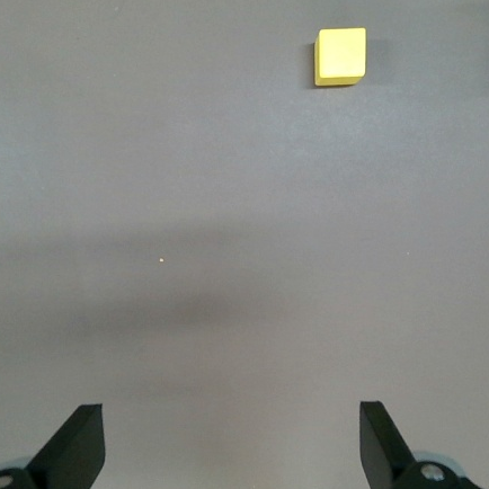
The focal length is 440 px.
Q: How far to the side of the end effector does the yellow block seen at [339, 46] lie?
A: 0.098 meters right
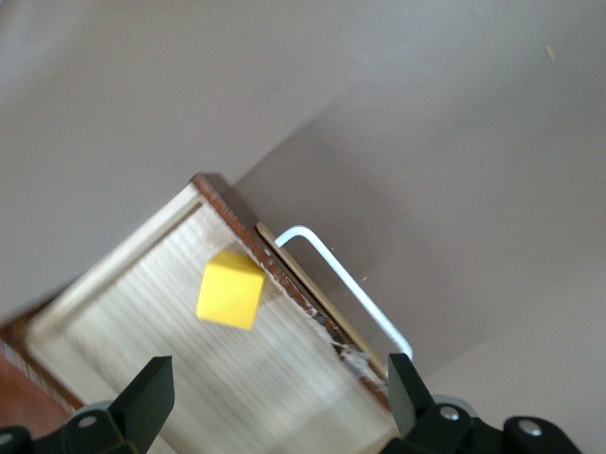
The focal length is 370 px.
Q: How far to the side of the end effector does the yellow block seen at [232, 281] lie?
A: 0.047 meters left
